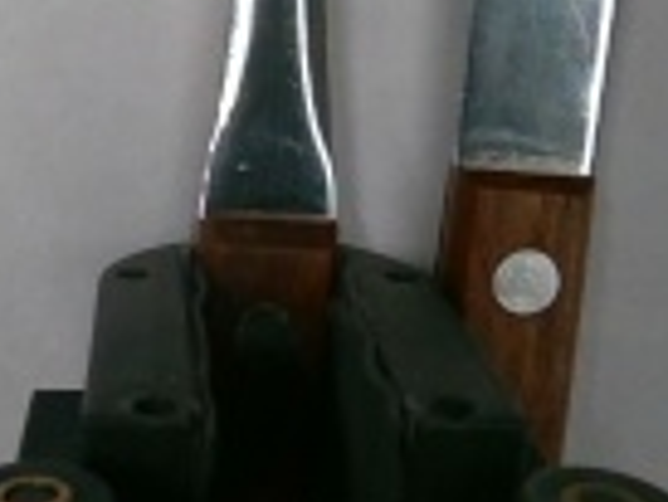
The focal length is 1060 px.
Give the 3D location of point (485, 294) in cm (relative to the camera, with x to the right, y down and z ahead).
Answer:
(1.2, 0.4, 8.8)

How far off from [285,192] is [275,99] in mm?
15

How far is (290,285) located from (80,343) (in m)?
0.03

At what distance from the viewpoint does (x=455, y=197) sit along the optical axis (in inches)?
3.44

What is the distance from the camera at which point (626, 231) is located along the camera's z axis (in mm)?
111

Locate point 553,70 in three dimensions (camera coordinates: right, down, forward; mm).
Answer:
(17, -15, 91)

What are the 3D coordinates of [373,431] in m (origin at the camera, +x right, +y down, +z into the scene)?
(0.002, 0.013, 0.078)

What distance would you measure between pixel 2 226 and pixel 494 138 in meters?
0.05

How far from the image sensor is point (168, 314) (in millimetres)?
80

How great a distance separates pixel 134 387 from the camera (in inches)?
2.82

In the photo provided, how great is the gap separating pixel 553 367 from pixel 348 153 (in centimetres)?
2.9

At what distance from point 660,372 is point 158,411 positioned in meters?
0.06

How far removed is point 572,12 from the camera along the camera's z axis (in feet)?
0.32

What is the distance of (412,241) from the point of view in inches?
3.55

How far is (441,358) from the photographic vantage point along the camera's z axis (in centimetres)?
7.9

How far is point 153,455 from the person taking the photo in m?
0.07

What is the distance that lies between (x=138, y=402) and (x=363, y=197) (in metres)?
0.03

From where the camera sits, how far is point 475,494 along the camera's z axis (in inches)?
2.87
